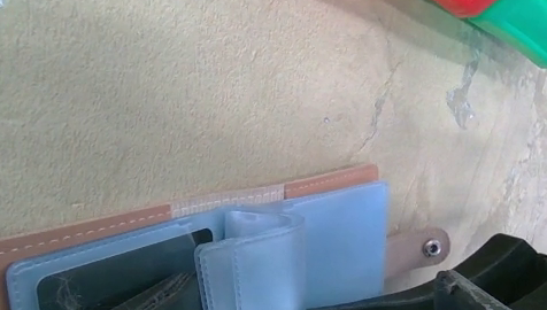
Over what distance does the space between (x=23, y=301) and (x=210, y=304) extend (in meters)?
0.047

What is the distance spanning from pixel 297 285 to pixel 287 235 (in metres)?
0.017

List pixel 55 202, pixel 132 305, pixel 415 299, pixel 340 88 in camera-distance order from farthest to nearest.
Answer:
pixel 340 88 > pixel 415 299 > pixel 55 202 > pixel 132 305

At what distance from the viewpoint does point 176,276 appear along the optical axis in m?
0.138

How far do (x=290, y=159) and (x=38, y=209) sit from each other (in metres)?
0.088

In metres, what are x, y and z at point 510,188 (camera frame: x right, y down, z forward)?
(0.182, 0.025, 0.357)

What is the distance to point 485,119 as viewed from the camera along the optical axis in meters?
0.309

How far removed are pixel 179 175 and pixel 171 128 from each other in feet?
0.048

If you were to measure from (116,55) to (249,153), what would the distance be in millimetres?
54

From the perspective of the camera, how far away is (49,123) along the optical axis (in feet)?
0.426

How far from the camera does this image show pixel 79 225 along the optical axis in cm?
13.6

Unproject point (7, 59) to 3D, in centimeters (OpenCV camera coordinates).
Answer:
(-5.9, -2.1, 12.2)

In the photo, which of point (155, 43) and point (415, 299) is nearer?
point (155, 43)

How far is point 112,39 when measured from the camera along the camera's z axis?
5.45 inches

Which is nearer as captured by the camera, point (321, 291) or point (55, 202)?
point (55, 202)

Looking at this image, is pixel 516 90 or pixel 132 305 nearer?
pixel 132 305

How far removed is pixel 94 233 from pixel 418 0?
0.181 meters

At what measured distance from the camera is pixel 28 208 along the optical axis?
128 mm

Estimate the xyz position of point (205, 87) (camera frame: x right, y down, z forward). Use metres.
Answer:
(-0.020, -0.020, 0.159)

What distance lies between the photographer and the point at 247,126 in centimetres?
17.3

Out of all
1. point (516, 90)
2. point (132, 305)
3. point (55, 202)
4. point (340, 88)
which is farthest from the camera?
point (516, 90)

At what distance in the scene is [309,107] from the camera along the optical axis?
193mm

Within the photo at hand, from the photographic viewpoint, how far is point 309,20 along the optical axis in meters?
0.188
